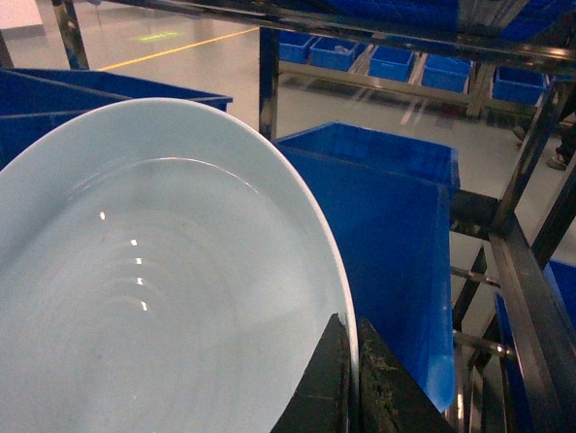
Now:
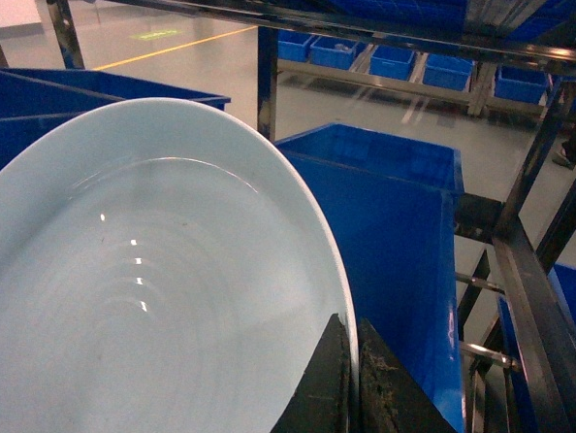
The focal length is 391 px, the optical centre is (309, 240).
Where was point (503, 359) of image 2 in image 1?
[499, 348]
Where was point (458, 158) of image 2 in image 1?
[455, 156]
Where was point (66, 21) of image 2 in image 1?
[71, 23]
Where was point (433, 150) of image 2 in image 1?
[432, 149]
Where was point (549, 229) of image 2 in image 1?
[544, 226]
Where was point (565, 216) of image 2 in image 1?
[561, 214]
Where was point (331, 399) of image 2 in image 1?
on the gripper
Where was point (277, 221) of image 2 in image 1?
moved
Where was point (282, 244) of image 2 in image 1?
moved
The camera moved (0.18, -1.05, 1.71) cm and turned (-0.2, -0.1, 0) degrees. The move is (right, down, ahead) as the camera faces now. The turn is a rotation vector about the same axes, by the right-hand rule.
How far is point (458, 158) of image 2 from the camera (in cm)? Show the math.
Same point in image 1: (455, 156)
Lens distortion: small
Without the rotation = (455, 156) rotated by (0.2, 0.1, 0) degrees = (456, 155)
Parallax in y = 155 - 158 = -3 px, too small to triangulate
Depth by eye ~ 86.3 cm
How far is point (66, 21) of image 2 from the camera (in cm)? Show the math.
Same point in image 1: (71, 23)
Lens distortion: small
Without the rotation = (71, 23) rotated by (0.2, 0.1, 0) degrees = (71, 21)
Parallax in x = 71 - 66 = 5 px, too small to triangulate
Depth by eye ~ 112.6 cm
